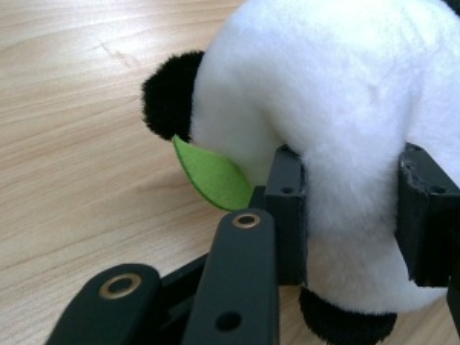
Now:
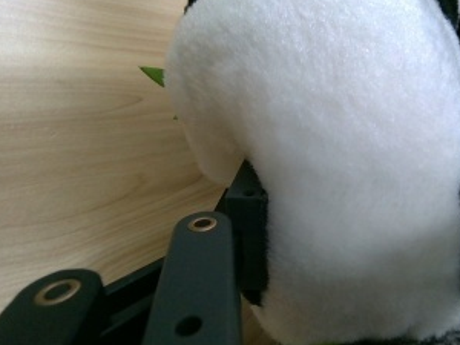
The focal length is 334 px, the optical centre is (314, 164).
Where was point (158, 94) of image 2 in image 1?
hidden
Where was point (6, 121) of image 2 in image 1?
hidden
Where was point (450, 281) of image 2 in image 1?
moved
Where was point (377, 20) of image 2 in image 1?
out of view
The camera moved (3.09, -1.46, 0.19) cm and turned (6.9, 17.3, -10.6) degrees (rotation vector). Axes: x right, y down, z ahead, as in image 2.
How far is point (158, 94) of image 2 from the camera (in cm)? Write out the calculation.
Match in image 1: hidden, so can't triangulate
Estimated depth ≈ 24.6 cm
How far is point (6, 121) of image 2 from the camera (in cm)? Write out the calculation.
Match in image 1: hidden, so can't triangulate
Estimated depth ≈ 17.2 cm
